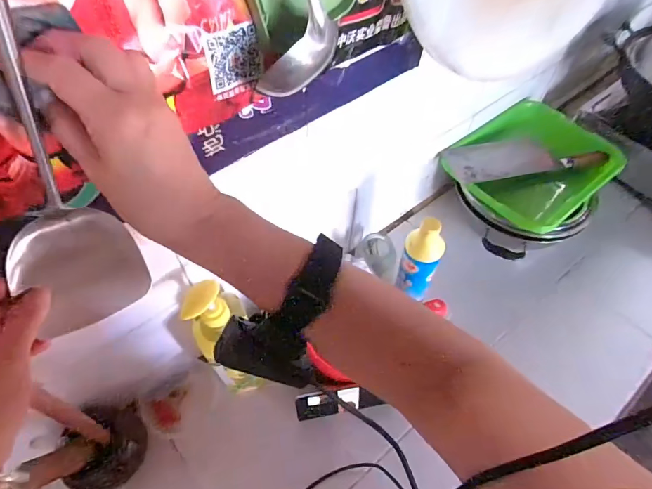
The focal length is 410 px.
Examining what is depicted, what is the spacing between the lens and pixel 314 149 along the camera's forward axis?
31.03 inches

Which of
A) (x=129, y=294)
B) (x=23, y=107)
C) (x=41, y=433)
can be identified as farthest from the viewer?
(x=41, y=433)

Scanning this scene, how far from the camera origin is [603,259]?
93.7cm

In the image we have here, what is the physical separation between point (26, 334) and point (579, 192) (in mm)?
826

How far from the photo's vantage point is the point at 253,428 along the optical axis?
0.625 meters

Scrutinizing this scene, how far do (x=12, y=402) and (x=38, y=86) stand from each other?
0.196 m

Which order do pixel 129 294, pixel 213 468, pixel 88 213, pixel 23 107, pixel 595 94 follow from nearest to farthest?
pixel 23 107 < pixel 88 213 < pixel 129 294 < pixel 213 468 < pixel 595 94

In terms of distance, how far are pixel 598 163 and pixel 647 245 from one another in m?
0.220

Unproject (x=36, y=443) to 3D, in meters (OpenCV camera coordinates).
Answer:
(-0.350, 0.240, 0.497)

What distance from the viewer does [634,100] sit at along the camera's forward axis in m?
0.843

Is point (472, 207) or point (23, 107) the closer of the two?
point (23, 107)

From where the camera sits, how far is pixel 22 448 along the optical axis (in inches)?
18.97

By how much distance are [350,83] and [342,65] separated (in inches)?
1.18

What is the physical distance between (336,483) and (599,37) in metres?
1.008

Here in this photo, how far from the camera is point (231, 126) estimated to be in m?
0.416

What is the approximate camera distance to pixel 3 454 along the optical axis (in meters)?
0.250

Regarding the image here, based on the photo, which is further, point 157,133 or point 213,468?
point 213,468

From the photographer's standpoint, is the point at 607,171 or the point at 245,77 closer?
the point at 245,77

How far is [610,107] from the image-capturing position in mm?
900

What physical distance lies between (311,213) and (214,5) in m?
0.453

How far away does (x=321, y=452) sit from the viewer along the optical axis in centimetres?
60.7

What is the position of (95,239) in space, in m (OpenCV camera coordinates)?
(-0.185, -0.004, 0.332)

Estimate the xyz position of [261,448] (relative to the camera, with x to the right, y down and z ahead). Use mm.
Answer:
(-96, 305, 616)
